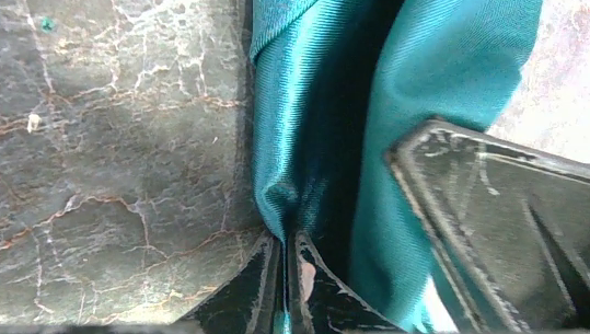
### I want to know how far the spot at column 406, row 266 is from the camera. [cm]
It's 12.4 cm away.

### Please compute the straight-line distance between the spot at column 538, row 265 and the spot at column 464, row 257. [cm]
Looks like 2.3 cm.

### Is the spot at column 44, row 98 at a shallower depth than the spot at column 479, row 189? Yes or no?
Yes.

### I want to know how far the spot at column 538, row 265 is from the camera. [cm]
11.8 cm.

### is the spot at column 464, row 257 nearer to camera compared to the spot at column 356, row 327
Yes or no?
No.

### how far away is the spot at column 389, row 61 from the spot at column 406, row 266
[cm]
5.3 cm or so.

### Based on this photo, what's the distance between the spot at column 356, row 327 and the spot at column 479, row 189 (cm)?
Close to 5.3 cm.

